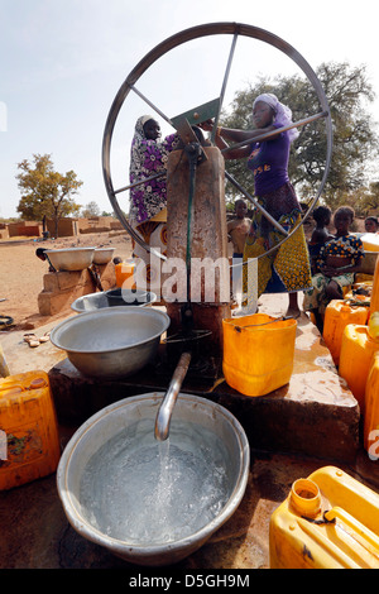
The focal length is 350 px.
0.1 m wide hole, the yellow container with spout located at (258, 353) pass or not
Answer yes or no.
no
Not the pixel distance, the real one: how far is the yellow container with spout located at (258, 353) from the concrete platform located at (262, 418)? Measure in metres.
0.29
